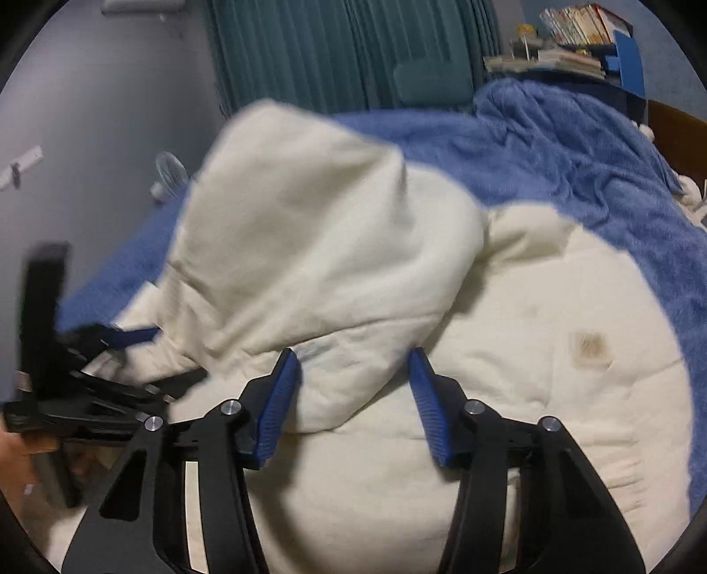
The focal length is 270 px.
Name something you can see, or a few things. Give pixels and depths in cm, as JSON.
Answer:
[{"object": "hood", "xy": [318, 238], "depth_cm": 14.1}]

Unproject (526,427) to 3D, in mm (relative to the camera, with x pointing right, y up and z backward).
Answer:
(57, -46, -68)

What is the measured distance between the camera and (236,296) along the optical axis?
14.6 cm

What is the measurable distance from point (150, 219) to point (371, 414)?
0.86 m

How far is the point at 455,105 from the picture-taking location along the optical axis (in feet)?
3.19

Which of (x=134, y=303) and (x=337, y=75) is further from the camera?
(x=337, y=75)

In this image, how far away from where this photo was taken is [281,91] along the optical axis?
168.8 cm

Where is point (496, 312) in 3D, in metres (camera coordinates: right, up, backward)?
(0.086, -0.014, -0.150)

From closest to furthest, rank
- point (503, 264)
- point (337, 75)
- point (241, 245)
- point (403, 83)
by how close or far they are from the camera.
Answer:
point (241, 245)
point (503, 264)
point (403, 83)
point (337, 75)

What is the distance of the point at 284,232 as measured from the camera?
141mm

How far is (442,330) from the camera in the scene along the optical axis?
0.15 meters

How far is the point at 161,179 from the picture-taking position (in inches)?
51.61

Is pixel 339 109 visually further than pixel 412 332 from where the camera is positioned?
Yes

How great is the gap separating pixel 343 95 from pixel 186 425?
2225 millimetres

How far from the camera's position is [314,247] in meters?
0.14

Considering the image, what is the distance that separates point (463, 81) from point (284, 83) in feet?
4.75

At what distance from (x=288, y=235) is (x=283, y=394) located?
0.272 feet

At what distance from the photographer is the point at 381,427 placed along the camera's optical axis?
0.12 m
